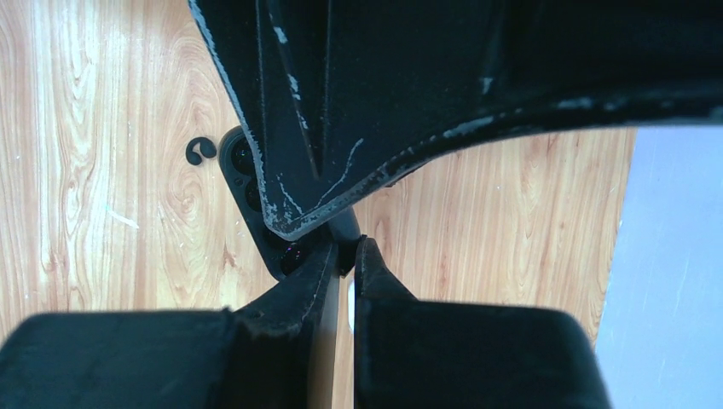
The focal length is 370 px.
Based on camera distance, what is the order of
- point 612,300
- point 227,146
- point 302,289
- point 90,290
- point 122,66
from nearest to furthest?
point 302,289 → point 227,146 → point 122,66 → point 90,290 → point 612,300

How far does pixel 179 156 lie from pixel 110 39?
10.7 cm

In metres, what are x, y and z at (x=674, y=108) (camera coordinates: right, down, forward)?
(0.030, -0.009, 0.035)

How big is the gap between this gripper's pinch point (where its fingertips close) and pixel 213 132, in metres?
0.237

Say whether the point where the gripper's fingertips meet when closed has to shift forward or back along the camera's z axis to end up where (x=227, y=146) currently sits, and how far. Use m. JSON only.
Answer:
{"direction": "back", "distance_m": 0.018}

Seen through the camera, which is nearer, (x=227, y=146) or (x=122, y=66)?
(x=227, y=146)

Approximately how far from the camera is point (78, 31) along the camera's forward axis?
292 millimetres

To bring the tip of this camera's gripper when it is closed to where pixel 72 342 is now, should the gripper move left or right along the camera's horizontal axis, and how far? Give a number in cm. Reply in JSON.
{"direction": "left", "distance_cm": 1.9}

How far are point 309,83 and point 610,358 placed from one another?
60.6 centimetres

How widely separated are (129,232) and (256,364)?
0.346 m

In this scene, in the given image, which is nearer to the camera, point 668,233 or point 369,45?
point 369,45

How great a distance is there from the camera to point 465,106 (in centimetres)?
5.2

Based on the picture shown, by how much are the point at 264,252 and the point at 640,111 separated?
12.6 centimetres

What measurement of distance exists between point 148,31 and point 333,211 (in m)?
0.312

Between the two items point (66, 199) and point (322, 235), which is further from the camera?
point (66, 199)

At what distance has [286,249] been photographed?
14.1cm

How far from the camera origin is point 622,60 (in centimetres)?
3.7

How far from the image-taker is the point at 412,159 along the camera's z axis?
0.205 ft

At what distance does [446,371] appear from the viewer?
1.19 inches

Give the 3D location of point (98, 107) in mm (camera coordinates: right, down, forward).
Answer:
(-218, -80, 305)

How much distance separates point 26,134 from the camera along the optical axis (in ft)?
0.963

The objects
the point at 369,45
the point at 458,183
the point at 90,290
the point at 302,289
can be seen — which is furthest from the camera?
the point at 458,183

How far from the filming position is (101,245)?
0.322 metres

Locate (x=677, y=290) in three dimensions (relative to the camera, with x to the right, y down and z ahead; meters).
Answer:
(0.377, 0.104, 0.427)

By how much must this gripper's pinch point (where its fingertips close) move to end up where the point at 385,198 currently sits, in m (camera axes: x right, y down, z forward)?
(0.036, -0.022, 0.243)

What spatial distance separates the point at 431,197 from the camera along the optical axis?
0.408 m

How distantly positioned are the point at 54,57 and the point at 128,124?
0.232 ft
